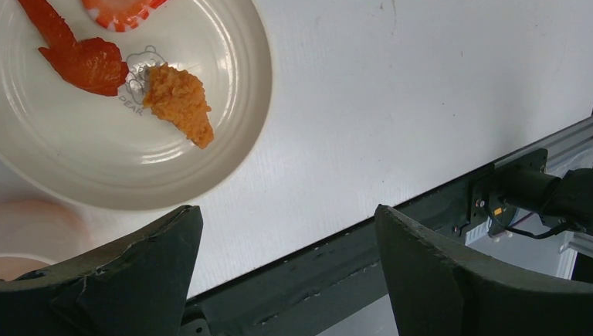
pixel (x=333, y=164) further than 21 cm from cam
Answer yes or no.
Yes.
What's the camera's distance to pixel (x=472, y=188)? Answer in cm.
49.2
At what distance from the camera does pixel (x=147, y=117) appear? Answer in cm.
25.2
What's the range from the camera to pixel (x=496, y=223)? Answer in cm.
55.3
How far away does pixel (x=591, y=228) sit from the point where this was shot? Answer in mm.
417
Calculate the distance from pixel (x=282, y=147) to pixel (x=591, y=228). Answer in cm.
40.3
